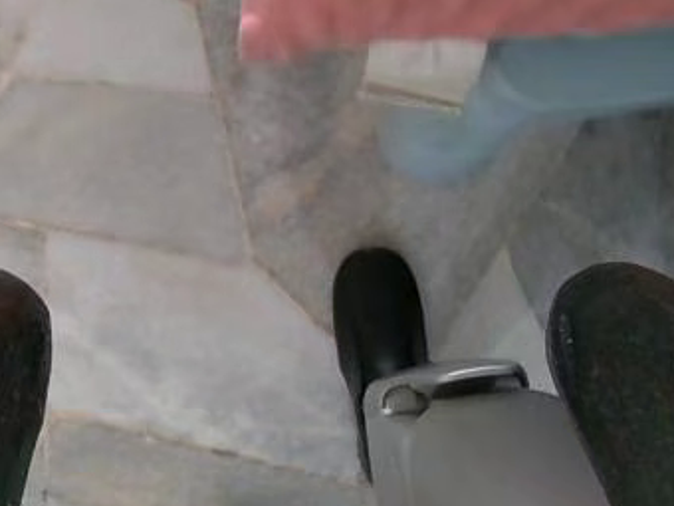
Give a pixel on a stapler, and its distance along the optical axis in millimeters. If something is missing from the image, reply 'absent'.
absent
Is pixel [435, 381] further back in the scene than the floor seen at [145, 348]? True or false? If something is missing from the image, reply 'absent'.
false
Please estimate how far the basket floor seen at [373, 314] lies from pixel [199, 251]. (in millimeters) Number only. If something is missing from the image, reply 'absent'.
absent
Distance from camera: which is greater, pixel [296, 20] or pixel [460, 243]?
pixel [460, 243]
